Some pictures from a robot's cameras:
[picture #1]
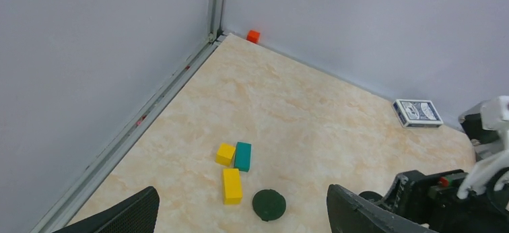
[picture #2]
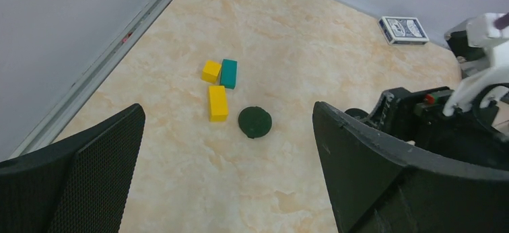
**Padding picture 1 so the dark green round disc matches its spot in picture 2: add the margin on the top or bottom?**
bottom

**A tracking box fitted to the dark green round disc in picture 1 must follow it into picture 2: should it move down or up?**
up

